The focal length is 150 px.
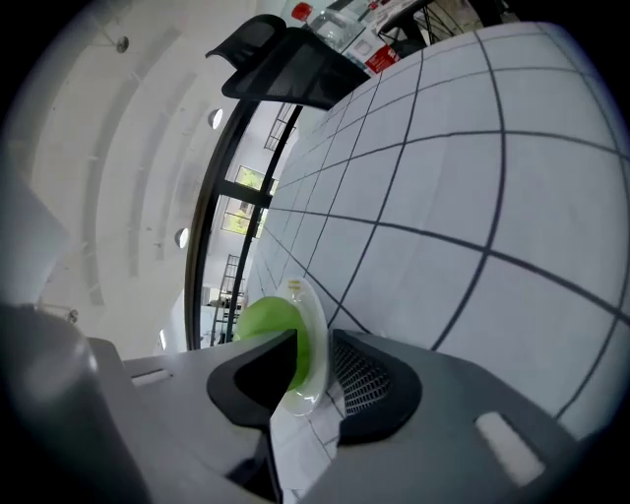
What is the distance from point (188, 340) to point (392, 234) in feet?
3.223

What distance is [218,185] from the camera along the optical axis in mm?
471

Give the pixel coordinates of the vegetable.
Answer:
[258, 320]

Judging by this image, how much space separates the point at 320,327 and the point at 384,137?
6.78 inches

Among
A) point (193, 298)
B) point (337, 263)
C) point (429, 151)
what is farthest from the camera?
point (193, 298)

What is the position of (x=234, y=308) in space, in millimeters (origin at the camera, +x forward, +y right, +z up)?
(638, -391, -260)

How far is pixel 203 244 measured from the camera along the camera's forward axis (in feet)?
1.675

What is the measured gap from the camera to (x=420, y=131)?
0.241 ft

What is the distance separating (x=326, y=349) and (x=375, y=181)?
13.9 centimetres

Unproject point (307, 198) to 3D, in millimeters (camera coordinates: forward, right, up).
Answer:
(219, -13, 86)

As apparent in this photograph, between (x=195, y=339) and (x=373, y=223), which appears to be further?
(x=195, y=339)

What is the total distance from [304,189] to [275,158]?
1.448ft

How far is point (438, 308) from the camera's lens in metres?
0.054

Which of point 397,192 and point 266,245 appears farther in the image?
point 266,245

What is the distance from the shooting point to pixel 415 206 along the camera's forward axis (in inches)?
2.91

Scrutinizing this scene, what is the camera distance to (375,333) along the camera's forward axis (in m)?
0.077

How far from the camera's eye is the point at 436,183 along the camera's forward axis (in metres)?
0.064

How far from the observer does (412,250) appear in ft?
0.234
